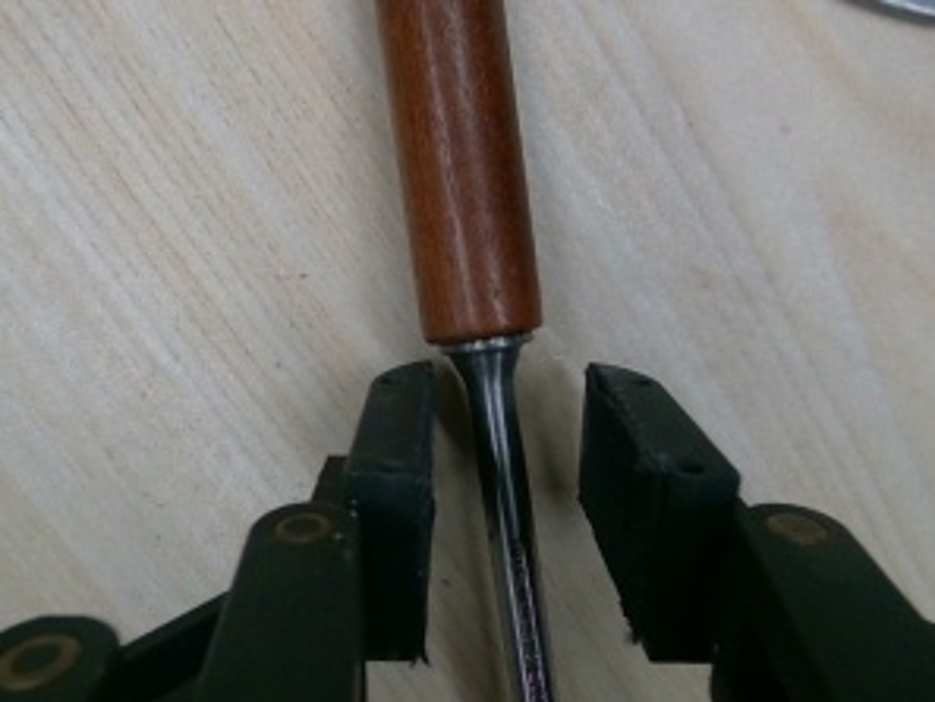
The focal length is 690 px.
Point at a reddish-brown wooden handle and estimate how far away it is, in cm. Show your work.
Position in the image: (442, 36)
Edge pixels: (402, 174), (521, 159)
Size in pixels = √((521 − 402)² + (174 − 159)²) = 120 px
Real size ≈ 1.4 cm
Depth = focal length × real size / size in pixels = 690 × 1.4 / 120 = 8.0 cm
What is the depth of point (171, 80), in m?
0.103
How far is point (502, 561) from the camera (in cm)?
8.5
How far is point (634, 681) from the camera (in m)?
0.118
